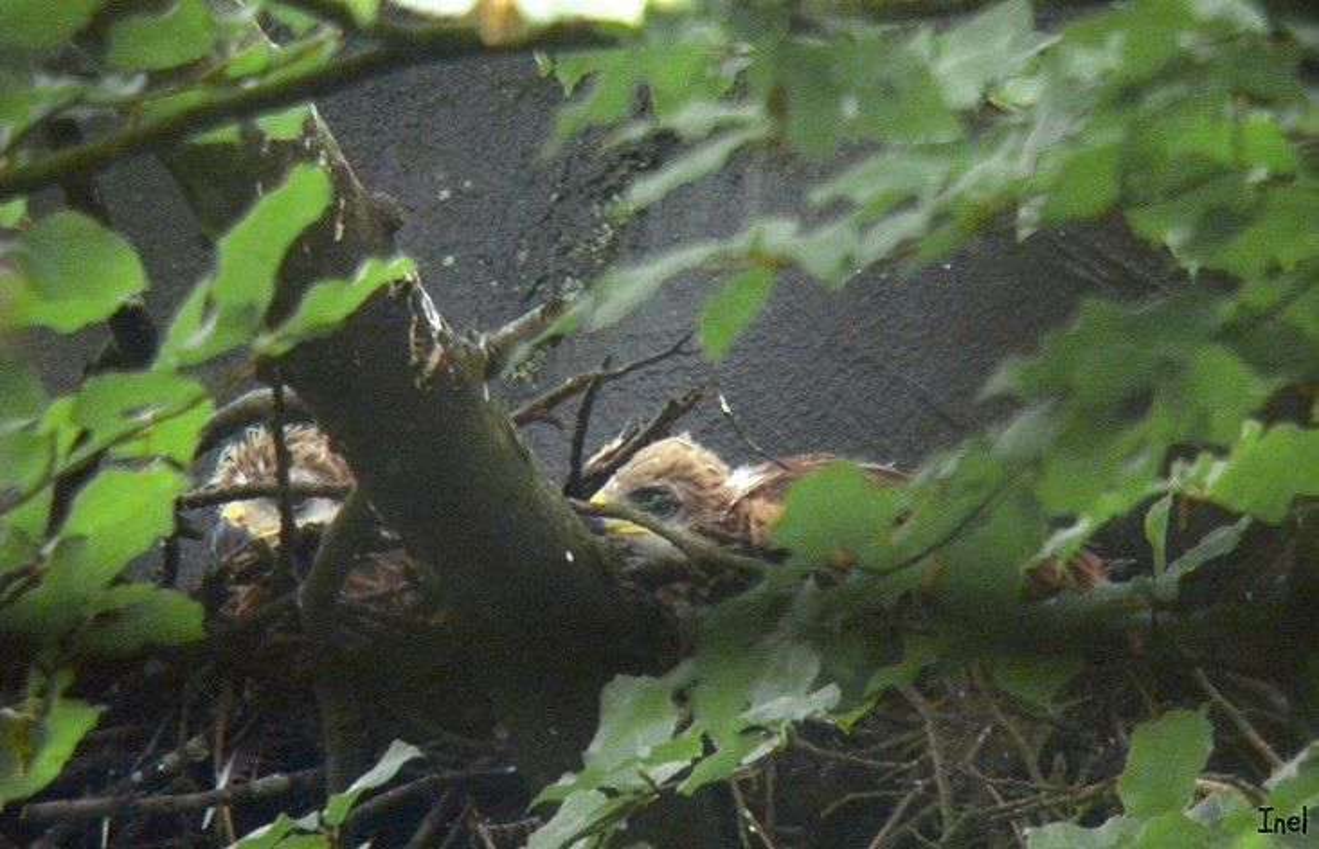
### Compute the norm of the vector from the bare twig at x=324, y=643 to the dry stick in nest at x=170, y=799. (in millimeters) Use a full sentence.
The distance separating the bare twig at x=324, y=643 and the dry stick in nest at x=170, y=799 is roughly 194 mm.

